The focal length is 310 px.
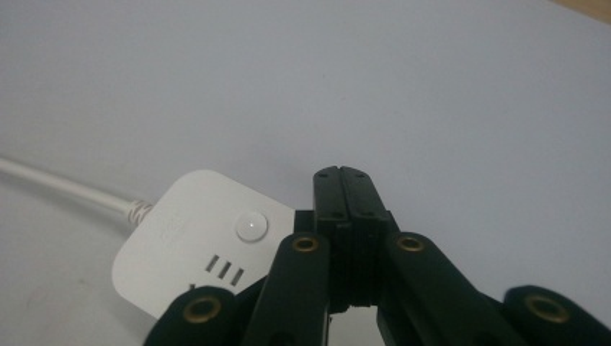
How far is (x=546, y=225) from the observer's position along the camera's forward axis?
18.7 centimetres

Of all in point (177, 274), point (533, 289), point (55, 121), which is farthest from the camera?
point (55, 121)

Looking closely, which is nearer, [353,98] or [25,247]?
[25,247]

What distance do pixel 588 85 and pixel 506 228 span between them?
16.0cm

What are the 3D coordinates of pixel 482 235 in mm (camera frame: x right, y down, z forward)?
(103, 37, 182)

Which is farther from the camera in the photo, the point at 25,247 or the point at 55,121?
the point at 55,121

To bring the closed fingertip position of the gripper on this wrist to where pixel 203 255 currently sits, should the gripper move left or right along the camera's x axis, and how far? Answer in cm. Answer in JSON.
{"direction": "left", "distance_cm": 5.3}

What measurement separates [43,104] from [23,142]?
0.101 feet

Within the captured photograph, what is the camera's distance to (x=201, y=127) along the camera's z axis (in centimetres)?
20.7

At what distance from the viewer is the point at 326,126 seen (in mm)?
214

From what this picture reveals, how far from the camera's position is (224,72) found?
0.233 meters

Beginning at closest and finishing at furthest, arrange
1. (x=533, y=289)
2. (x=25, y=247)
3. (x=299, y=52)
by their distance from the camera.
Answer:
1. (x=533, y=289)
2. (x=25, y=247)
3. (x=299, y=52)

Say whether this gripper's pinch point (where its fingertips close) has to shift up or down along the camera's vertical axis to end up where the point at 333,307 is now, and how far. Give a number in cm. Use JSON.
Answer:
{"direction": "down", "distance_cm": 2.7}

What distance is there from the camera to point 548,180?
0.203 meters

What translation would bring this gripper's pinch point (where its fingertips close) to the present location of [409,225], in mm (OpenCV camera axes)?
(52, 24, 70)

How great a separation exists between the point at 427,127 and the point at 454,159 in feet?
0.095

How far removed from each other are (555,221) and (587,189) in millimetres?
37

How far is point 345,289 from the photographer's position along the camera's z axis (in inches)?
3.06

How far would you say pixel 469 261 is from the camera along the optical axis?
0.174 meters

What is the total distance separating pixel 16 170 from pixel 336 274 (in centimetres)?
19.2

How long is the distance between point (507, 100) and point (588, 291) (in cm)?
13.6

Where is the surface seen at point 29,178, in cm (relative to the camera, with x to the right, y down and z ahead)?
(-15.0, 0.3, 16.9)

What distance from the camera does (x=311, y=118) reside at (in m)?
0.216

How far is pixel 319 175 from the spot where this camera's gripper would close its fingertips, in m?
0.010

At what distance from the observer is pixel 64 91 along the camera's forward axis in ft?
0.708

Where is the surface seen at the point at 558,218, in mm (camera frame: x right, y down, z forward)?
(155, 28, 190)

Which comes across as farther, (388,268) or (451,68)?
(451,68)
